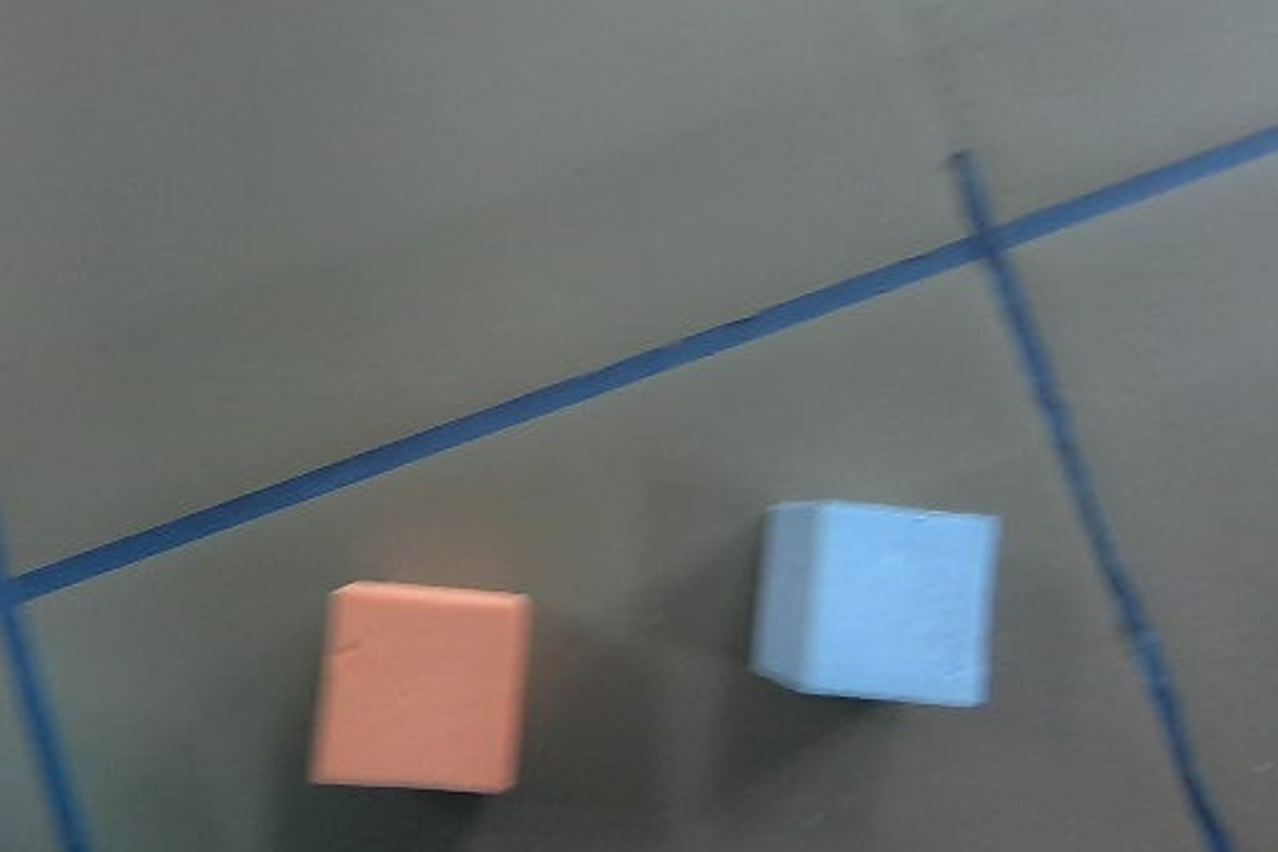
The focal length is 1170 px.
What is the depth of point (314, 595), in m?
0.44
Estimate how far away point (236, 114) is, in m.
0.46
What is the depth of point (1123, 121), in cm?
46.6
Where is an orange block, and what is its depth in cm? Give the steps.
Pixel: (419, 702)
Edge pixels: (321, 680), (523, 697)
Apparent size = √((523 - 321)² + (697 - 680)²) = 203 px
Physical size ≈ 6.6 cm
Depth = focal length · physical size / apparent size = 1170 · 6.6 / 203 = 38.0 cm
